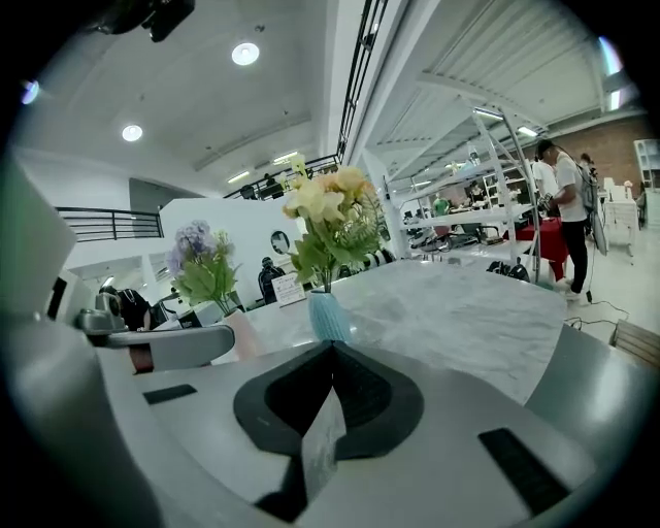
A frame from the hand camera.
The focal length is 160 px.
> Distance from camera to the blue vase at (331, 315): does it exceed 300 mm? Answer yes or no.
No.
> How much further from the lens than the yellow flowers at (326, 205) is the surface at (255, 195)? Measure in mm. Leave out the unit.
4773
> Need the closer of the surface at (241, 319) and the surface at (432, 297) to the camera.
surface at (241, 319)
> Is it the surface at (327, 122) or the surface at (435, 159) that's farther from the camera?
surface at (327, 122)
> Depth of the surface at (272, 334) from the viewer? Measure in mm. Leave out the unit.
400
